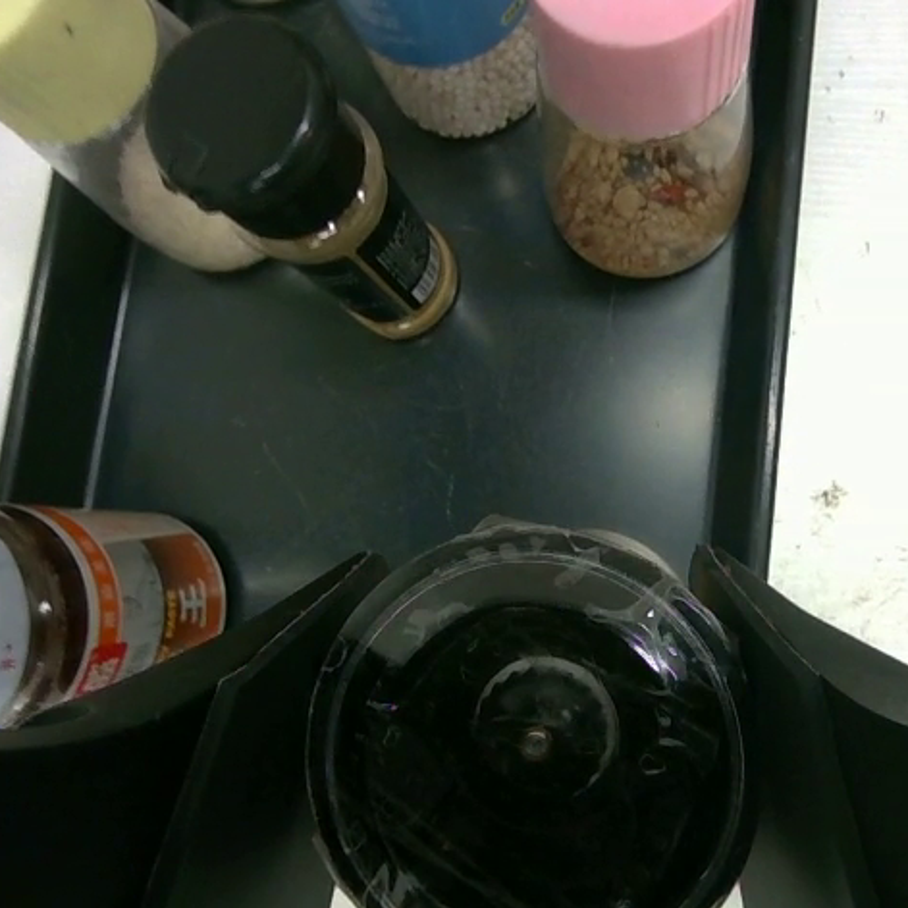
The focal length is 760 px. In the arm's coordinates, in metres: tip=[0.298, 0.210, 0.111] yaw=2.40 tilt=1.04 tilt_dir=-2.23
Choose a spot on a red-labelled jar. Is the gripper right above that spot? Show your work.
Red-labelled jar: pixel (60, 600)
Where the gripper would land: (539, 567)
Error right in the image ≈ -0.116 m
Error up in the image ≈ -0.006 m
Image right, in the arm's axes = (cos(yaw), sin(yaw)) = (cos(2.40), sin(2.40)) = (-0.737, 0.675)
Image up, in the arm's axes = (-sin(yaw), cos(yaw)) = (-0.675, -0.737)
Move = error right × image right + error up × image up = -0.116 × (-0.737, 0.675) + (-0.006) × (-0.675, -0.737) = (0.090, -0.074) m
Target = tip + move = (0.298, 0.210) + (0.090, -0.074) = (0.388, 0.136) m
Length of the move = √(0.090² + (-0.074)²) = 0.117 m
Lined up (within 0.02 m)? 0.117 ≥ 0.02, so no
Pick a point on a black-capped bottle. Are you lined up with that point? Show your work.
Black-capped bottle: pixel (533, 733)
Where the gripper would land: (539, 567)
Error right in the image ≈ 0.008 m
Error up in the image ≈ -0.022 m
Image right, in the arm's axes = (cos(yaw), sin(yaw)) = (cos(2.40), sin(2.40)) = (-0.737, 0.675)
Image up, in the arm's axes = (-sin(yaw), cos(yaw)) = (-0.675, -0.737)
Move = error right × image right + error up × image up = 0.008 × (-0.737, 0.675) + (-0.022) × (-0.675, -0.737) = (0.009, 0.022) m
Target = tip + move = (0.298, 0.210) + (0.009, 0.022) = (0.307, 0.232) m
Length of the move = √(0.009² + 0.022²) = 0.024 m
Lined up (within 0.02 m)? 0.024 ≥ 0.02, so no
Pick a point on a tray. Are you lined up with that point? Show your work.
Tray: pixel (523, 386)
Where the gripper would land: (539, 567)
Error right in the image ≈ -0.021 m
Error up in the image ≈ 0.061 m
Image right, in the arm's axes = (cos(yaw), sin(yaw)) = (cos(2.40), sin(2.40)) = (-0.737, 0.675)
Image up, in the arm's axes = (-sin(yaw), cos(yaw)) = (-0.675, -0.737)
Move = error right × image right + error up × image up = -0.021 × (-0.737, 0.675) + 0.061 × (-0.675, -0.737) = (-0.026, -0.059) m
Target = tip + move = (0.298, 0.210) + (-0.026, -0.059) = (0.272, 0.151) m
Length of the move = √((-0.026)² + (-0.059)²) = 0.064 m
Lined up (within 0.02 m)? 0.064 ≥ 0.02, so no
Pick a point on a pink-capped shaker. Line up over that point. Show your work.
Pink-capped shaker: pixel (642, 116)
Where the gripper would land: (539, 567)
Error right in the image ≈ 0.023 m
Error up in the image ≈ 0.095 m
Image right, in the arm's axes = (cos(yaw), sin(yaw)) = (cos(2.40), sin(2.40)) = (-0.737, 0.675)
Image up, in the arm's axes = (-sin(yaw), cos(yaw)) = (-0.675, -0.737)
Move = error right × image right + error up × image up = 0.023 × (-0.737, 0.675) + 0.095 × (-0.675, -0.737) = (-0.081, -0.054) m
Target = tip + move = (0.298, 0.210) + (-0.081, -0.054) = (0.217, 0.156) m
Length of the move = √((-0.081)² + (-0.054)²) = 0.097 m
Lined up to begin with (within 0.02 m)? 0.097 ≥ 0.02, so no
